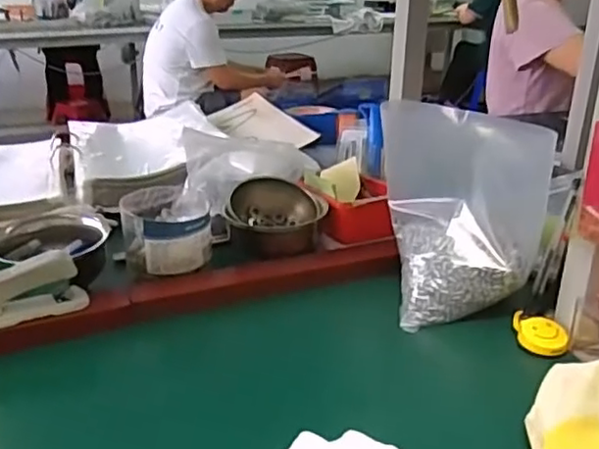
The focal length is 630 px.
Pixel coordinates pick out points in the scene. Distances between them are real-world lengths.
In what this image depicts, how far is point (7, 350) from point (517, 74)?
1.394 meters

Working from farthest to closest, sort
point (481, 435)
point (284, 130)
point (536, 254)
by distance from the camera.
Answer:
point (284, 130), point (481, 435), point (536, 254)

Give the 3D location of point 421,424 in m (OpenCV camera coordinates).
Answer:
(0.134, 0.221, 0.706)

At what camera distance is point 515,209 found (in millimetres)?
606

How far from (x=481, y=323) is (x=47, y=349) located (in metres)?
0.453

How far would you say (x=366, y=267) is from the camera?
2.384 ft

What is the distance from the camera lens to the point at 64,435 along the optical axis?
605 millimetres

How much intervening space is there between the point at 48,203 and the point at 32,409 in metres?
0.368

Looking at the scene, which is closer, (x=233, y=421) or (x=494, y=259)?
(x=494, y=259)

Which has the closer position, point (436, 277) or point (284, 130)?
point (436, 277)

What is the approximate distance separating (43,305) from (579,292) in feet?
1.655

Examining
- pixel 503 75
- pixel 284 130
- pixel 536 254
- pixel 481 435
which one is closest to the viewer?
pixel 536 254

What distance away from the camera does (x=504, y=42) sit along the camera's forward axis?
1.563m

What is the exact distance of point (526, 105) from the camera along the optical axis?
5.310ft

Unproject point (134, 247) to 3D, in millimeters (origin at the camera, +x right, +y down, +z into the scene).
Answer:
(-187, 26, 705)

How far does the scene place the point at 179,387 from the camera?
0.685 metres

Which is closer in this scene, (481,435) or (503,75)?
(481,435)

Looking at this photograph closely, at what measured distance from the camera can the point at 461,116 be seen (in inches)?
24.13

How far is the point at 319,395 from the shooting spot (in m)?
0.724

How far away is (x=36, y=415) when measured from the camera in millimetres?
594

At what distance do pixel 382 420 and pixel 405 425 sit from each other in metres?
0.025

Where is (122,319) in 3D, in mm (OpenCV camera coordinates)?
(-186, 99, 651)

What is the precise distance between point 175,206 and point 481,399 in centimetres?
45.5
